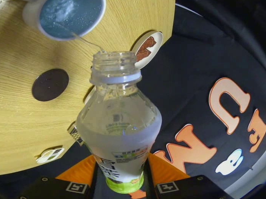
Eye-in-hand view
| point (194, 171) z-depth | 21 in. |
| depth offset point (162, 145) relative to point (35, 141) | 7 in. |
| measured depth of point (190, 164) | 21 in. |
| distance from camera to point (176, 77) | 25 in. |
| point (167, 158) distance from viewpoint | 22 in. |
| Euclidean distance point (167, 158) to point (176, 77) | 19 in. |
